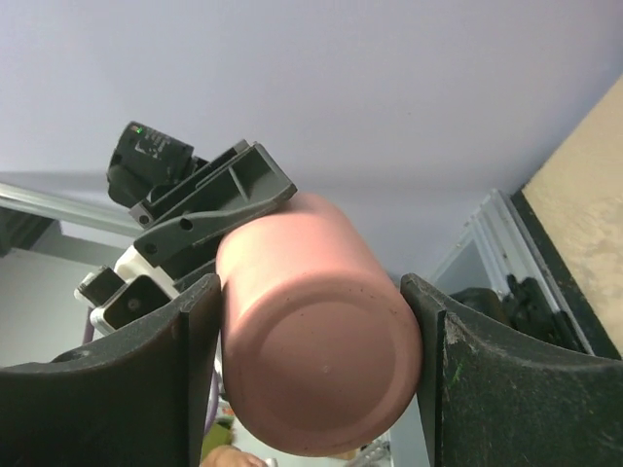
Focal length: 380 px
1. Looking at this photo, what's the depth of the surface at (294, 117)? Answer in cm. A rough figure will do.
Around 59 cm.
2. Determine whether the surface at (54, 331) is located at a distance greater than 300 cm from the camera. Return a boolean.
False
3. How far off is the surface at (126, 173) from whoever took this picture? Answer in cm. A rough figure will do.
29 cm, roughly.
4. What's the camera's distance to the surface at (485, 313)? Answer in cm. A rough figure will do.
It's about 46 cm away.
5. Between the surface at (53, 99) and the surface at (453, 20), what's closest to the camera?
The surface at (453, 20), it seems.
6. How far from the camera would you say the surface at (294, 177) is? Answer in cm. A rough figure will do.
The camera is 66 cm from the surface at (294, 177).
